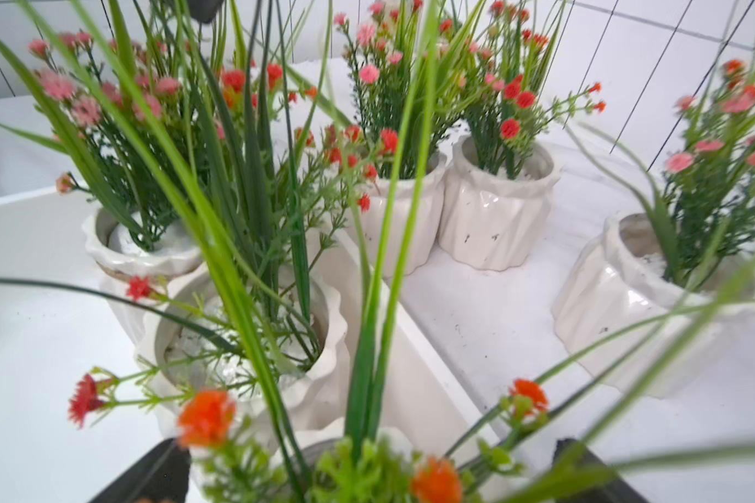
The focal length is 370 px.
In the image, the sideways direction toward the potted gypsophila @ [675, 249] for the gripper is right.
To come in line with the gripper, the pot @ [495, 210] has to travel across the image to the left.
